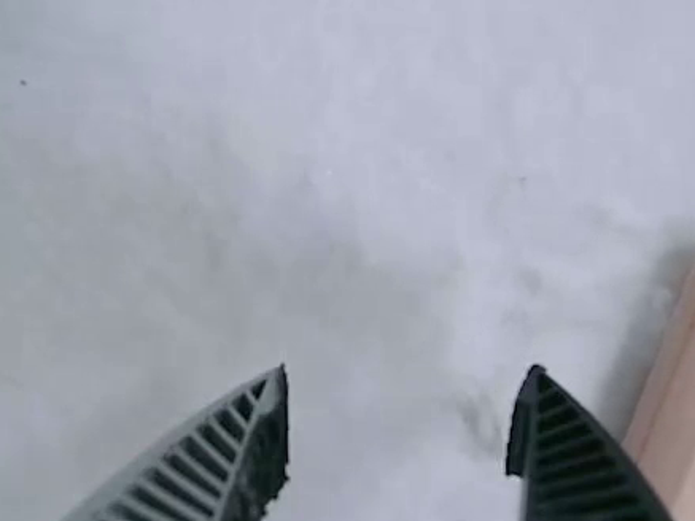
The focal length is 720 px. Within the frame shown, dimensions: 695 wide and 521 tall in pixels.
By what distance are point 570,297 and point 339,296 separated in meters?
0.045

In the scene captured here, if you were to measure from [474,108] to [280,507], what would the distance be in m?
0.088

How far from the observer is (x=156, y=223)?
142 mm

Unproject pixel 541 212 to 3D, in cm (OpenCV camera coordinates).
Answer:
(3.8, -0.9, 14.3)

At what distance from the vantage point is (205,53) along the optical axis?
0.462 feet

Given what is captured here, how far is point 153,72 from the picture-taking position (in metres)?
0.141

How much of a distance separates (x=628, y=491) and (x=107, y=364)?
0.098 metres

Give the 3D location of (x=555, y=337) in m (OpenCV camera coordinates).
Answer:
(0.041, 0.015, 0.144)

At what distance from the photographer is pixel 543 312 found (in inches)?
5.67

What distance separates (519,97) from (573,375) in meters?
0.055

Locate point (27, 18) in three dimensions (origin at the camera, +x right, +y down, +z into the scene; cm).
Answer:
(-6.3, -4.8, 14.0)

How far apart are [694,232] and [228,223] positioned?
90 millimetres

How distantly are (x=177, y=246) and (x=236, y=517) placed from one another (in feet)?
0.194

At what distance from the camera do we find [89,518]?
0.307 ft

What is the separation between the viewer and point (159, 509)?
97mm

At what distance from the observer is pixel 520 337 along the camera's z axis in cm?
14.4

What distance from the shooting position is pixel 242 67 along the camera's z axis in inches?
5.55

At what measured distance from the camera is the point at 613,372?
0.477 ft
